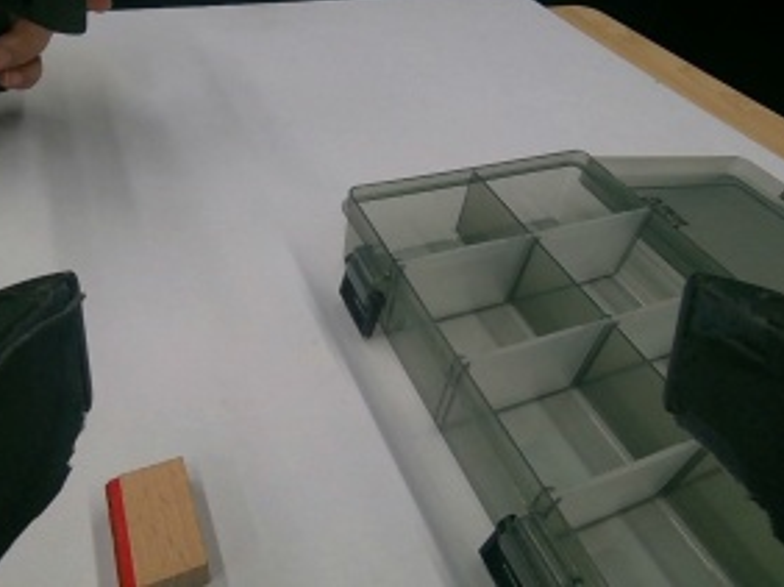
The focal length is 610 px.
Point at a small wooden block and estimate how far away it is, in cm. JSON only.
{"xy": [159, 549], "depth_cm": 17.3}
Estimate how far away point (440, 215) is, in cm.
29.1
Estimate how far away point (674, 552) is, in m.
0.197
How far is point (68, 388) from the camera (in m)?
0.078
